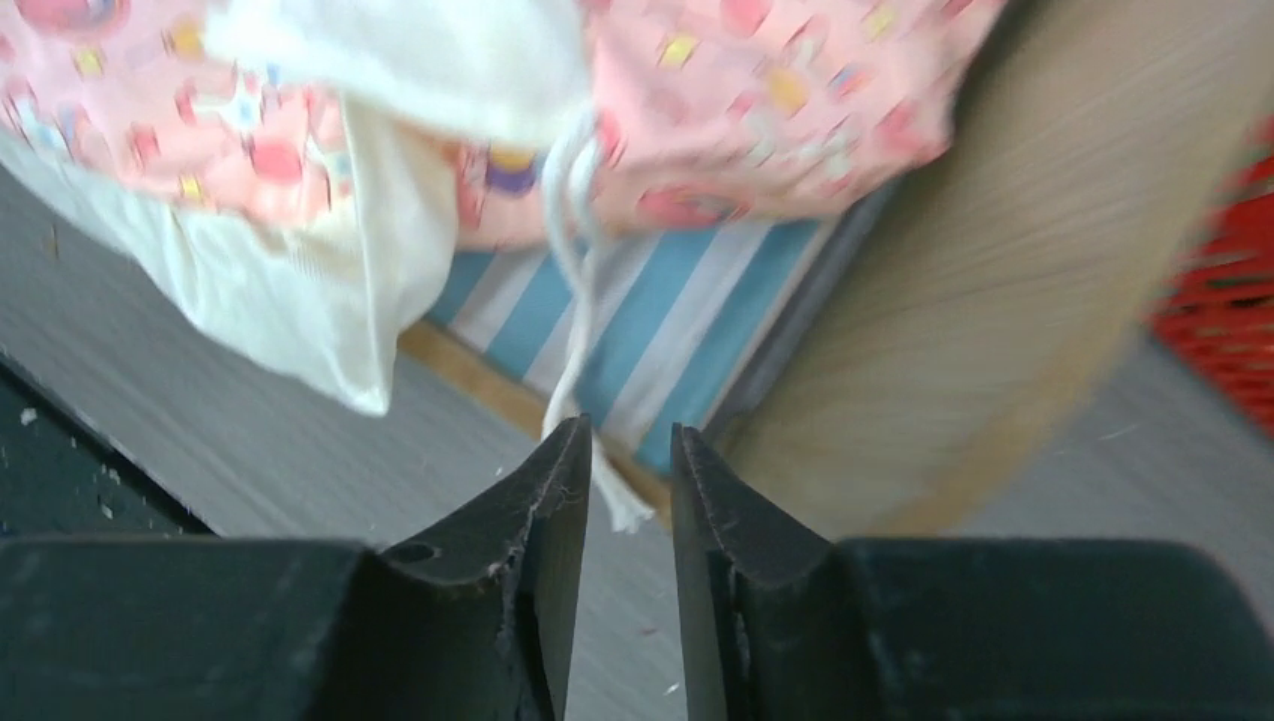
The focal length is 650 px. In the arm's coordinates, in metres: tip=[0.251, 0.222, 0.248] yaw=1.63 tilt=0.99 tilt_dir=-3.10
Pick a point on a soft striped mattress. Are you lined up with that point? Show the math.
Soft striped mattress: at (663, 322)
Going straight down, the gripper lands at: (622, 434)
Error right in the image ≈ 0.017 m
Error up in the image ≈ 0.049 m
Image right, in the arm's axes = (cos(yaw), sin(yaw)) = (cos(1.63), sin(1.63)) = (-0.059, 0.998)
Image up, in the arm's axes = (-sin(yaw), cos(yaw)) = (-0.998, -0.059)
Move = error right × image right + error up × image up = 0.017 × (-0.059, 0.998) + 0.049 × (-0.998, -0.059) = (-0.050, 0.014) m
New position = tip + move = (0.251, 0.222) + (-0.050, 0.014) = (0.201, 0.236) m
Distance to move = √((-0.050)² + 0.014²) = 0.052 m
Lined up (within 0.02 m)? 0.052 ≥ 0.02, so no
